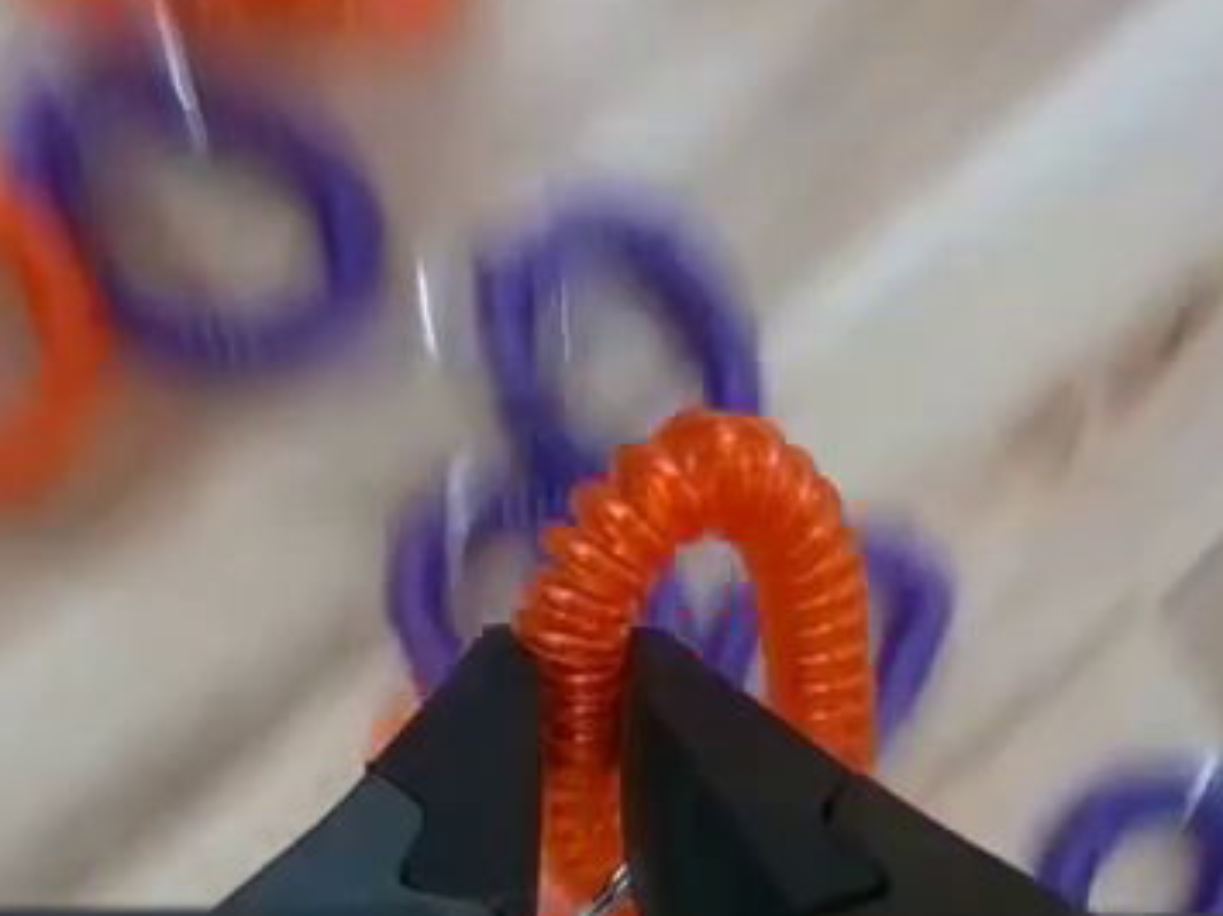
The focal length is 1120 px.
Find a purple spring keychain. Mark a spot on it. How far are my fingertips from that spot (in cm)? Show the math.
Where the fingertips would meet: pixel (595, 692), depth ~ 11.0 cm
Purple spring keychain: pixel (105, 111), depth ~ 16.0 cm
Ahead = object depth - fingertip depth = 16.0 - 11.0 = 5.0 cm
Right of the fingertips ~ -6.6 cm
Down from the fingertips ~ -7.5 cm
Total distance = sqrt(ahead**2 + right**2 + down**2) = sqrt(5.0**2 + (-6.6)**2 + (-7.5)**2) = 11.2 cm
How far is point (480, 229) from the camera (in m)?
0.182
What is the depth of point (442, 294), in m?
0.183
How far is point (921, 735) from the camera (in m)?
0.207
